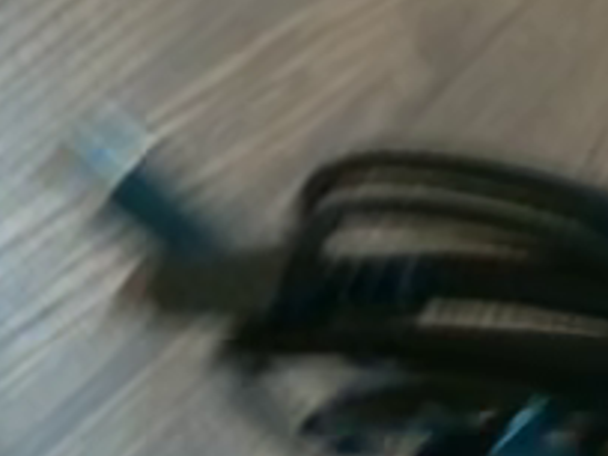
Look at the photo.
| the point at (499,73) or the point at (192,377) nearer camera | point at (192,377) |
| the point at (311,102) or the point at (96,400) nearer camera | point at (96,400) |
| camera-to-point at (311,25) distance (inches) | 19 |
